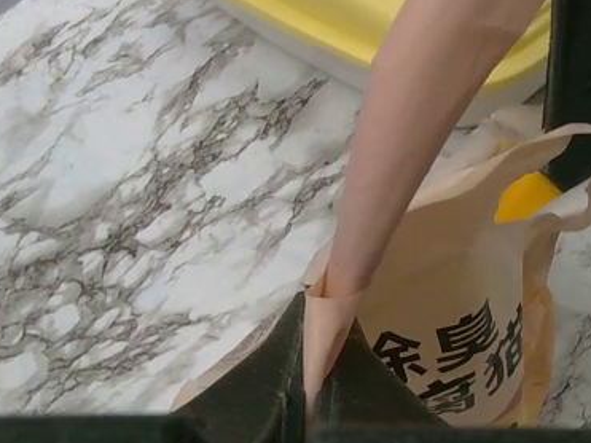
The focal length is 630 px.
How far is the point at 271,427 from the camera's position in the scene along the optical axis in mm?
74

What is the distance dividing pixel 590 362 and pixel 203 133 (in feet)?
1.048

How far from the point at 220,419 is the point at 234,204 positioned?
1.230ft

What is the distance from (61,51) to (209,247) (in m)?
0.276

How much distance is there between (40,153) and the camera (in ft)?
1.738

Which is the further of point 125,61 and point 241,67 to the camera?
point 125,61

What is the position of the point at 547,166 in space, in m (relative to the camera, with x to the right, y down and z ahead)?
(0.091, -0.020, 0.218)

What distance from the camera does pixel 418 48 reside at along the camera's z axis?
0.278 ft

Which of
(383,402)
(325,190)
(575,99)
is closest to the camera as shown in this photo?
(383,402)

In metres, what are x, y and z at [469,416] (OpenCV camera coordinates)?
(0.053, 0.059, 0.184)

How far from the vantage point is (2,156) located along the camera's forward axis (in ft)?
1.775

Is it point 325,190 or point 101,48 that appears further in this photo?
point 101,48

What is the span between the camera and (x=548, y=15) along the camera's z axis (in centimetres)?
34.1

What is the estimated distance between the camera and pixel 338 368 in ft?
0.321

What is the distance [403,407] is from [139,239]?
0.398m

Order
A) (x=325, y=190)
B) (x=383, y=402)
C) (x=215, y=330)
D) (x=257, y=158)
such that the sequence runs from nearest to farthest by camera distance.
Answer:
(x=383, y=402)
(x=215, y=330)
(x=325, y=190)
(x=257, y=158)

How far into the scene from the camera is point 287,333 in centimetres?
11.7

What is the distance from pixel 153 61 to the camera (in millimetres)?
548

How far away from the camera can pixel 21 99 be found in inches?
22.48

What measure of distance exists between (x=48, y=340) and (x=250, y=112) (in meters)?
0.219

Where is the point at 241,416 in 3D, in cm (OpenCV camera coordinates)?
(-0.7, 2.5, 7.9)

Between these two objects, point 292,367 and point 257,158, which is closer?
point 292,367
